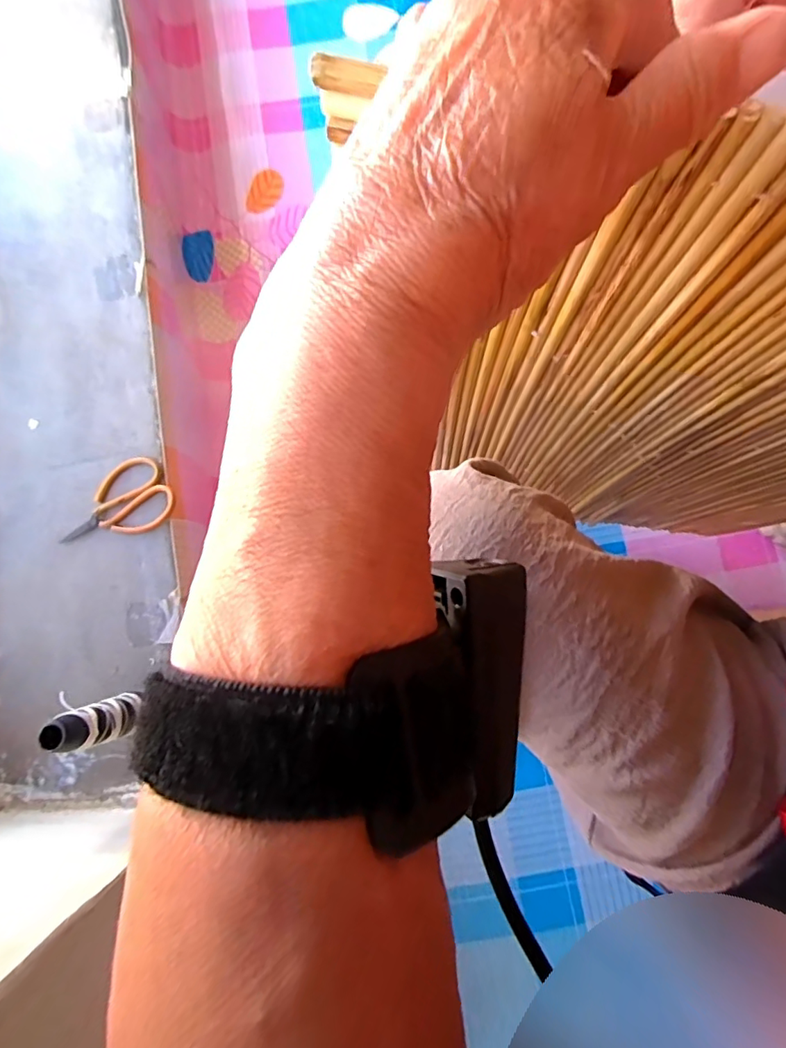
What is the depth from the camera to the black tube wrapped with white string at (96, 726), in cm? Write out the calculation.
Opposite edges: (37, 740), (140, 710)
Real size across the view: about 9.1 cm
Size in pixels = sqrt((140 - 37)^2 + (740 - 710)^2) = 107 px
Focal length: about 520 px
Depth = focal length * real size / size in pixels = 520 * 9.1 / 107 = 44.2 cm
